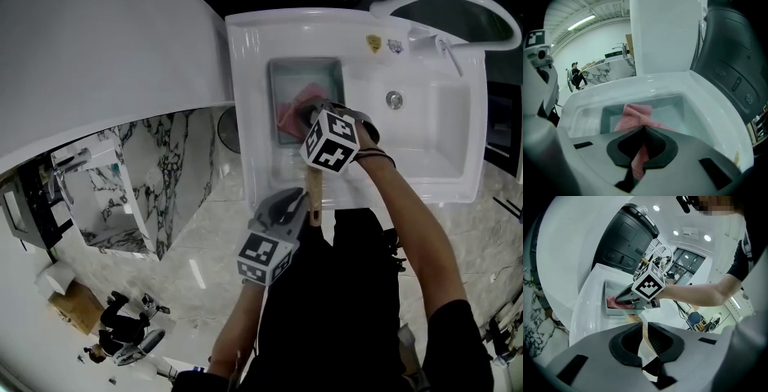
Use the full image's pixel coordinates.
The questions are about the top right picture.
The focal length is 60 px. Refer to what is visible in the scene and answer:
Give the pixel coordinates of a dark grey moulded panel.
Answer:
[731,65]

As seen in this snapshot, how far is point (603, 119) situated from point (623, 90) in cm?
8.6

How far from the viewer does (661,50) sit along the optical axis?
157 millimetres

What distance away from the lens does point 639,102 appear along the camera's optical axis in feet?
0.431

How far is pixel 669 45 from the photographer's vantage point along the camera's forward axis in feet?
0.484

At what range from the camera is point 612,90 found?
0.450 feet

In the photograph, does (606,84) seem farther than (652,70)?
No

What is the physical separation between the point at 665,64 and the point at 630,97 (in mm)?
178

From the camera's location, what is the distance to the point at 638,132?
0.091 m

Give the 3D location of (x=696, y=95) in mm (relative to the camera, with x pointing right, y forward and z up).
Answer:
(145, 130, 6)

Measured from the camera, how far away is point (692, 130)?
0.101 meters

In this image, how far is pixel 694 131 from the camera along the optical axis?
9.6 centimetres

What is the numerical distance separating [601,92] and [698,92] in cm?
27.6

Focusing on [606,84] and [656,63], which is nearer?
[606,84]

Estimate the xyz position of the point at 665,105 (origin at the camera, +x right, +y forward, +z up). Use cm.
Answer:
(5.7, 15.3, -2.3)

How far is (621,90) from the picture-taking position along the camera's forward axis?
0.453ft

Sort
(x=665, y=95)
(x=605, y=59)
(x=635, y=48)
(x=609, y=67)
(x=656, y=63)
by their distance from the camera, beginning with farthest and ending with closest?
(x=605, y=59)
(x=609, y=67)
(x=635, y=48)
(x=656, y=63)
(x=665, y=95)

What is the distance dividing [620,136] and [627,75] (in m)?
0.496
